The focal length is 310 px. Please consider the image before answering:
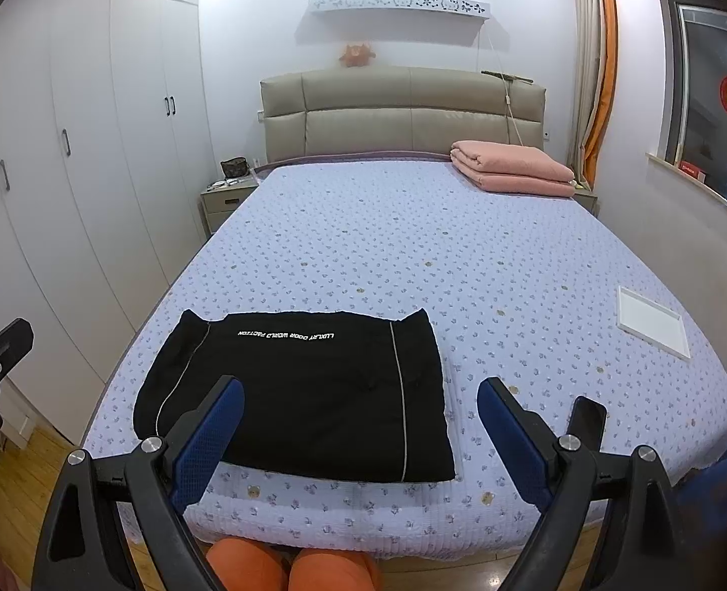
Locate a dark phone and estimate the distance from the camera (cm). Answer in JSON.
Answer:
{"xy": [588, 424], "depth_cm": 44.1}

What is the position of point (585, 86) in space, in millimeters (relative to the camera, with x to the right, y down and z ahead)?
(1686, -1595, 1489)

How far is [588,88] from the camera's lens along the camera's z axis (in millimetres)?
1467

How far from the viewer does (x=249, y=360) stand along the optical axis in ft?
1.768

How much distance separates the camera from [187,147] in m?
1.759

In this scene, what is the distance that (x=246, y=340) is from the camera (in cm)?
57.5

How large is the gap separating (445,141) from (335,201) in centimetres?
113.4

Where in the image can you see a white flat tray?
(653,320)

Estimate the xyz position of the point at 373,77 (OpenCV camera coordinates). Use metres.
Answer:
(0.066, -1.448, 1.689)

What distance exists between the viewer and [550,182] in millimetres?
1381

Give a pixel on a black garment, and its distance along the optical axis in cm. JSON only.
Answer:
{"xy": [303, 391], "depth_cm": 49.6}

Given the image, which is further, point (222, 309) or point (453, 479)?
point (222, 309)

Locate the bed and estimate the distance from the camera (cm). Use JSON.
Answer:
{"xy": [414, 260], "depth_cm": 87.7}

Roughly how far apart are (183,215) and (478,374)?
2.083 m

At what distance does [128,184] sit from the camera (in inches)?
48.84

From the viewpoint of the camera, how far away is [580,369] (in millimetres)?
546

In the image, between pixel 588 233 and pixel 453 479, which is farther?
pixel 588 233

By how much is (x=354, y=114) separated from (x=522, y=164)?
1122 millimetres

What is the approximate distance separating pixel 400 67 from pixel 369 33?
375 millimetres

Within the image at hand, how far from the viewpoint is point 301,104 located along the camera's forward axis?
180.3cm

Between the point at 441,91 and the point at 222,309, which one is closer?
the point at 222,309

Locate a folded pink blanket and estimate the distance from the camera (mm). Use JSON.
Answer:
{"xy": [512, 168], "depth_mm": 1374}
